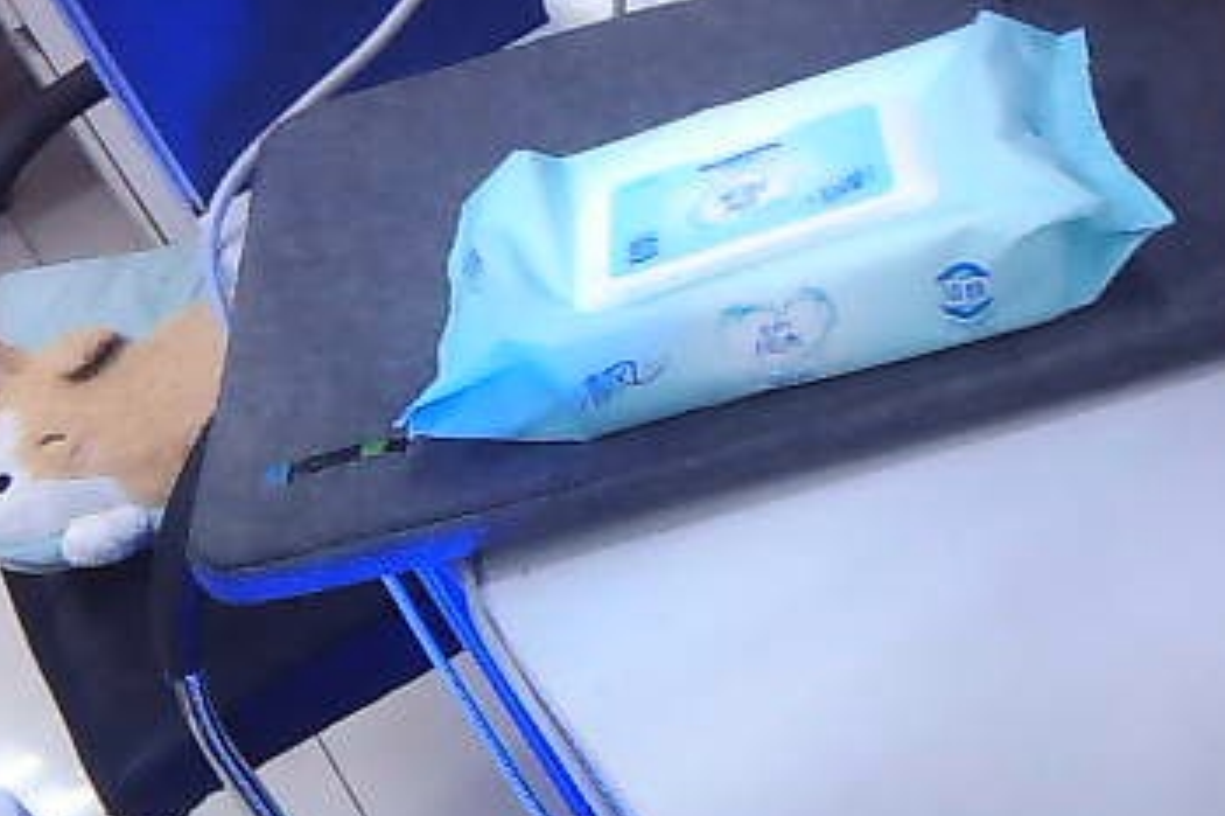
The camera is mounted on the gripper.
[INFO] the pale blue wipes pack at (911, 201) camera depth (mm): 465
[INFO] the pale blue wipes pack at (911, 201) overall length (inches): 8.4
